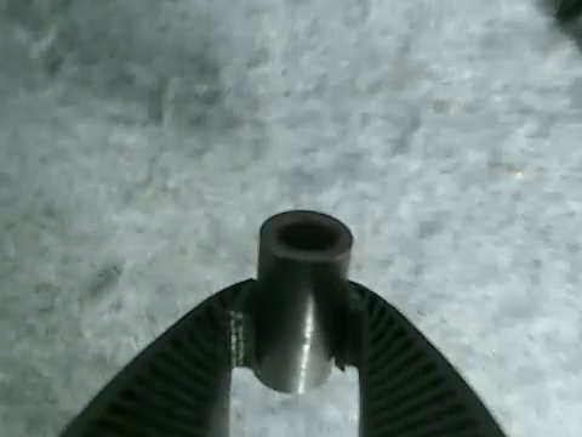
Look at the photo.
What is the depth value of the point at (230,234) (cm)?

Somewhere near 18.6 centimeters.

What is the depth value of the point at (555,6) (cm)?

Somewhere near 14.7 centimeters.

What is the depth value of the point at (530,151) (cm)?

Somewhere near 16.6 centimeters.

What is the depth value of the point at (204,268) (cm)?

Somewhere near 19.3 centimeters.

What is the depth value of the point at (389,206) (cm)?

Somewhere near 17.8 centimeters.

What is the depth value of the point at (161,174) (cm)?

Somewhere near 17.8 centimeters.

